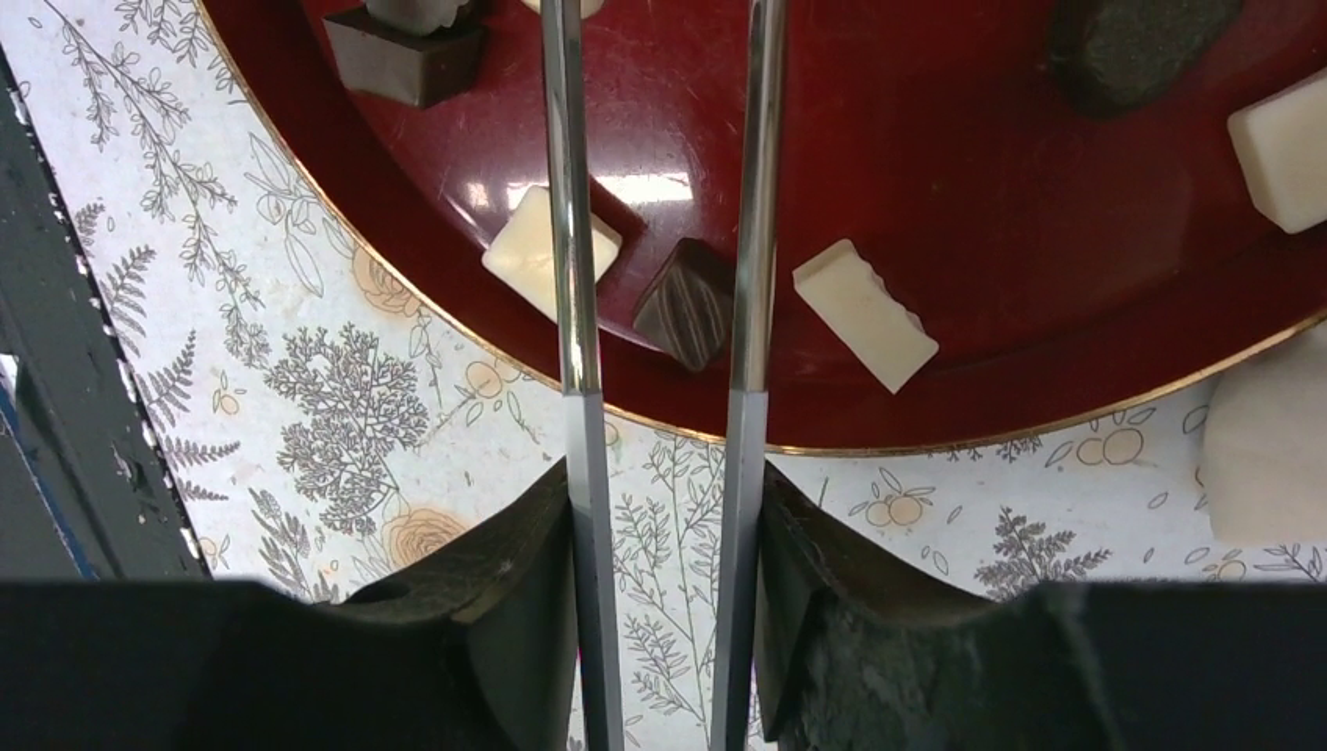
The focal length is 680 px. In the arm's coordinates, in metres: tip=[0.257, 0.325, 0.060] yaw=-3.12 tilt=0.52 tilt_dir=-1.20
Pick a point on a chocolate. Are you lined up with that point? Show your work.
Chocolate: pixel (684, 309)
Where the gripper would land: (688, 413)
Gap right in the image ≈ -0.002 m
Gap up in the image ≈ 0.026 m
Image right, in the arm's axes = (cos(yaw), sin(yaw)) = (cos(-3.12), sin(-3.12)) = (-1.000, -0.022)
Image up, in the arm's axes = (-sin(yaw), cos(yaw)) = (0.022, -1.000)
Move = gap right * image right + gap up * image up = -0.002 * (-1.000, -0.022) + 0.026 * (0.022, -1.000) = (0.003, -0.026) m
New position = tip + move = (0.257, 0.325) + (0.003, -0.026) = (0.260, 0.299) m
Length of the move = sqrt(0.003^2 + (-0.026)^2) = 0.026 m
Lined up (within 0.02 m)? 0.026 >= 0.02, so no
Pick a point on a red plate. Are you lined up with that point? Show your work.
Red plate: pixel (1080, 254)
Where the gripper would land: (688, 413)
Gap right in the image ≈ 0.091 m
Gap up in the image ≈ 0.041 m
Image right, in the arm's axes = (cos(yaw), sin(yaw)) = (cos(-3.12), sin(-3.12)) = (-1.000, -0.022)
Image up, in the arm's axes = (-sin(yaw), cos(yaw)) = (0.022, -1.000)
Move = gap right * image right + gap up * image up = 0.091 * (-1.000, -0.022) + 0.041 * (0.022, -1.000) = (-0.090, -0.043) m
New position = tip + move = (0.257, 0.325) + (-0.090, -0.043) = (0.167, 0.282) m
Length of the move = sqrt((-0.090)^2 + (-0.043)^2) = 0.100 m
Lined up (within 0.02 m)? 0.100 >= 0.02, so no
